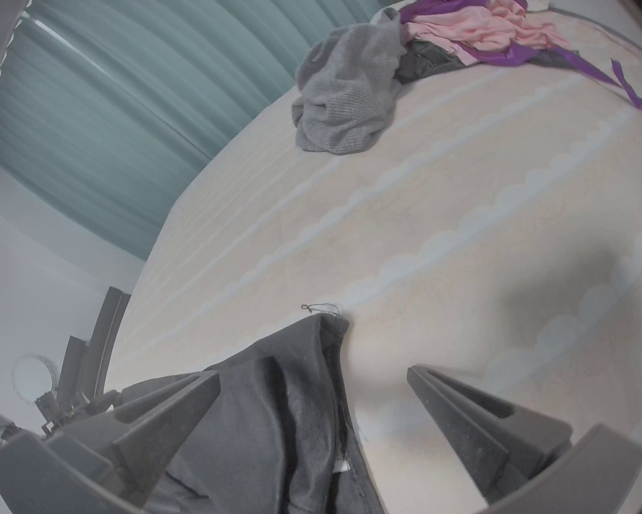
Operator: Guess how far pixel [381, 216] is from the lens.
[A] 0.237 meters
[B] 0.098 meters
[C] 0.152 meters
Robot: C
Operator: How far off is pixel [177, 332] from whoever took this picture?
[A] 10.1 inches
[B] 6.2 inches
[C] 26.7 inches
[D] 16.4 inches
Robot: A
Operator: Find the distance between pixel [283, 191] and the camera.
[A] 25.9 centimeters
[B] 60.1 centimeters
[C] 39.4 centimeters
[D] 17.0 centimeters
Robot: A
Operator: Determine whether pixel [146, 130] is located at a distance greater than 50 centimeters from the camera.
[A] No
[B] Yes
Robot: B
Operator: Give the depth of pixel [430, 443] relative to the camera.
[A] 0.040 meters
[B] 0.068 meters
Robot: B
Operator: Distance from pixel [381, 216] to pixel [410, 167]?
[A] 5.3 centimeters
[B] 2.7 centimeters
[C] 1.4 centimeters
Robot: A
